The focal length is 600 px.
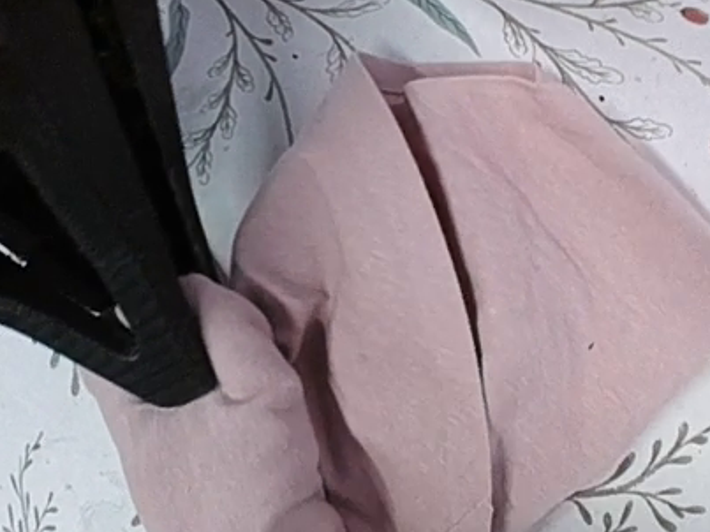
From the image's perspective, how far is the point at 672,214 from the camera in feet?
0.385

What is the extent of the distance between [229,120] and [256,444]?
0.288 ft

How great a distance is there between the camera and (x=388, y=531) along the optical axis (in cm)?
11.1

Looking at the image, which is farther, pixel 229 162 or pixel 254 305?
pixel 229 162

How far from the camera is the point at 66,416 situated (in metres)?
0.143

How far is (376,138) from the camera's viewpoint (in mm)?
117

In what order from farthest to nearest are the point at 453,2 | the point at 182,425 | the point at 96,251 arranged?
the point at 453,2 → the point at 182,425 → the point at 96,251

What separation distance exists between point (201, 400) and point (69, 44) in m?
0.068

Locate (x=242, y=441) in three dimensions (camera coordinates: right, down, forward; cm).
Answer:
(-2.0, 3.2, 10.5)

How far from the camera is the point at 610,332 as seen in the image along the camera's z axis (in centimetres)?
11.6

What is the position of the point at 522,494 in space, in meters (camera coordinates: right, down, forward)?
(0.034, 0.046, 0.112)

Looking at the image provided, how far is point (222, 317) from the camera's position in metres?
0.110

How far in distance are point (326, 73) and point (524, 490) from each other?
0.111 metres

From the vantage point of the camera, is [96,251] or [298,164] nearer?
[96,251]

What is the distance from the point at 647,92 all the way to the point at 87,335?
13.6 cm

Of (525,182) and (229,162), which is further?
(229,162)

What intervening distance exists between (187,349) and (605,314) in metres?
0.083

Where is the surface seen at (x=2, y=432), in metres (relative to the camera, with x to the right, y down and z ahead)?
(-0.101, 0.047, 0.147)

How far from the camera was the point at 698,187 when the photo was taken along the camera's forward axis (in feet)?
0.403

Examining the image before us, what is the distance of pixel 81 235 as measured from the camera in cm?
8.7

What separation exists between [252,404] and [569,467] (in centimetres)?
6.5

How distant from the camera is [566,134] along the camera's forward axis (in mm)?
123

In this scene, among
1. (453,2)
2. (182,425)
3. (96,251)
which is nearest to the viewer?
(96,251)
